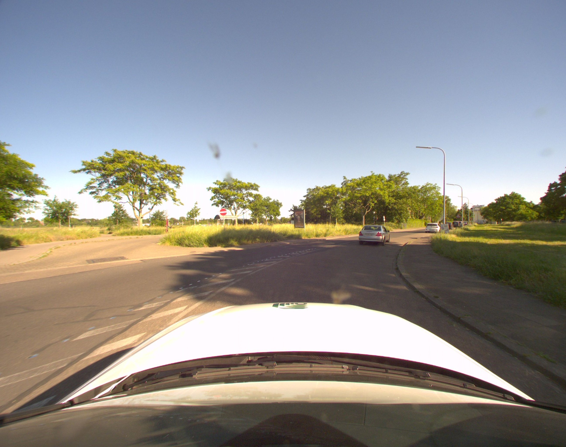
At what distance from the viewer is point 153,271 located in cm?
683

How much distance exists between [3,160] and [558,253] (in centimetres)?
2464

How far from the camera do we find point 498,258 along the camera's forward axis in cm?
591

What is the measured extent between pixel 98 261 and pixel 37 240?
15.2 m

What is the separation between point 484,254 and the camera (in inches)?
241

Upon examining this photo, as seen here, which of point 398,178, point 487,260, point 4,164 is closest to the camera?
point 487,260

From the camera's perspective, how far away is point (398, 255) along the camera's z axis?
1004 cm

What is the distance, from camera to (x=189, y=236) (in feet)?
53.3

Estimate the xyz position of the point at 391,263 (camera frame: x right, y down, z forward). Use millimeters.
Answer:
(4277, 1648, 8667)

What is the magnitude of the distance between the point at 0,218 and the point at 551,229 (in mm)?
42802

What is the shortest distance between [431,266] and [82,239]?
29070mm

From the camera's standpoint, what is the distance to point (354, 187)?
45.1 m

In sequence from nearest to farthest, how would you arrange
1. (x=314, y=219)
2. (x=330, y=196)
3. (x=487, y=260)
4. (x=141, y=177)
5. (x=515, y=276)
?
(x=515, y=276) < (x=487, y=260) < (x=141, y=177) < (x=330, y=196) < (x=314, y=219)

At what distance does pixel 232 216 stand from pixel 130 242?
72.3 ft

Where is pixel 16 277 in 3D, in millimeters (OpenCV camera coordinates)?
(-8035, 1616, 6297)

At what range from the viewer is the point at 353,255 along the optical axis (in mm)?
10197

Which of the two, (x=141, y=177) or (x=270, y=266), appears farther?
(x=141, y=177)

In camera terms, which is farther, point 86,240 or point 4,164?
point 86,240

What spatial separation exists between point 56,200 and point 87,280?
244ft

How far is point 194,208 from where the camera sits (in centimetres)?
3797

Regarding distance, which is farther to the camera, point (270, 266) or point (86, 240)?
point (86, 240)

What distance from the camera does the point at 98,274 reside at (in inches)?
256

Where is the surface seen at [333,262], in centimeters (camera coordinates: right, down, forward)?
(186, 159, 842)
